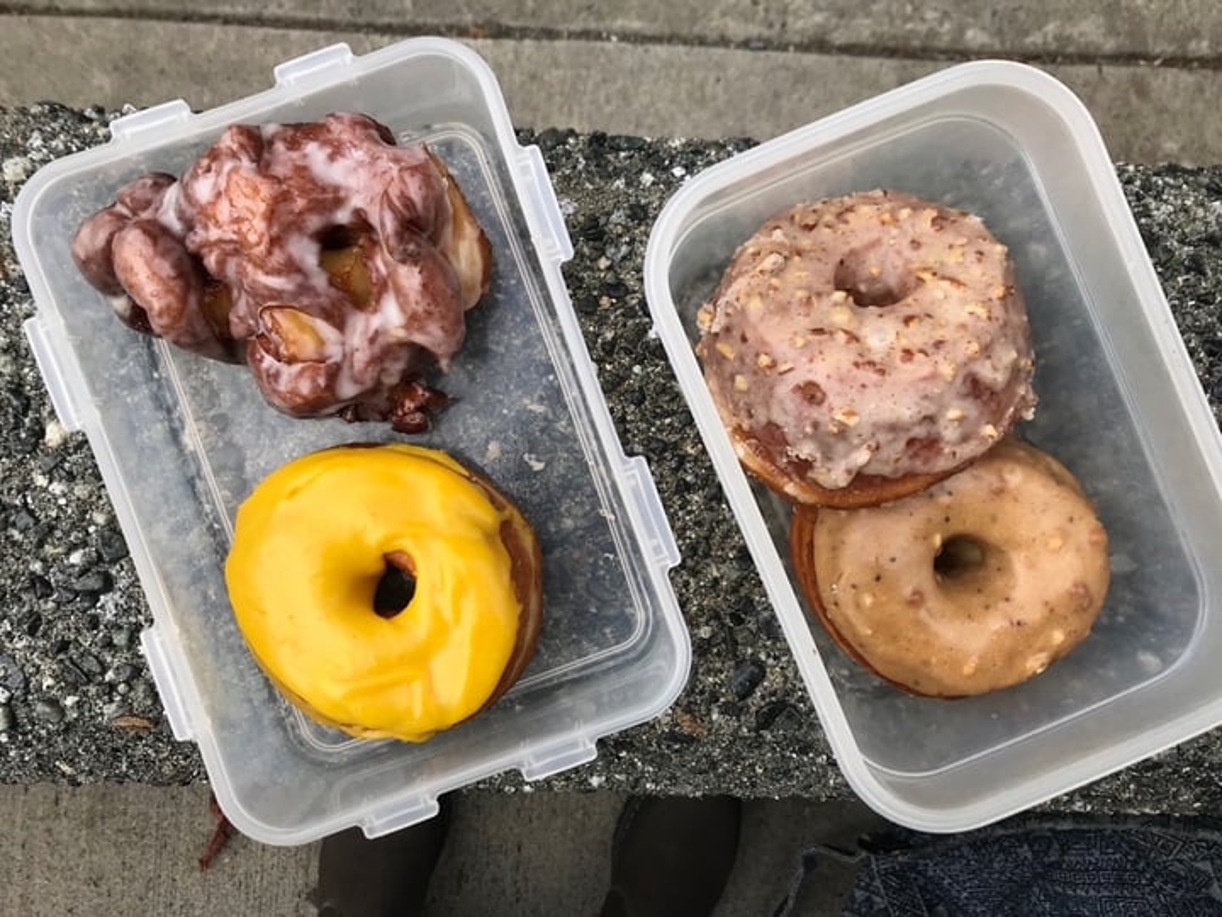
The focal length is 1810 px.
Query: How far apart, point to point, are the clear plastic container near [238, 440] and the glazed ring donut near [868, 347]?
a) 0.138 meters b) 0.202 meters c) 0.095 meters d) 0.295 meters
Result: b)
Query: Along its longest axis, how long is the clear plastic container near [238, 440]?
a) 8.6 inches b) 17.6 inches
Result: a)
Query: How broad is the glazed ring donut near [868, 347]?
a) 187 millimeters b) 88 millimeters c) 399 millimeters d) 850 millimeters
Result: b)
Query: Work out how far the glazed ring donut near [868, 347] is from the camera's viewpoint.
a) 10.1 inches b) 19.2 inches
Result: b)
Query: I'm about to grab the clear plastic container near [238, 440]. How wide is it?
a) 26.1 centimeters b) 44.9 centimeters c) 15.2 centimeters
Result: c)
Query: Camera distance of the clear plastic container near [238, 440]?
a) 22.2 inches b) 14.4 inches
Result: a)
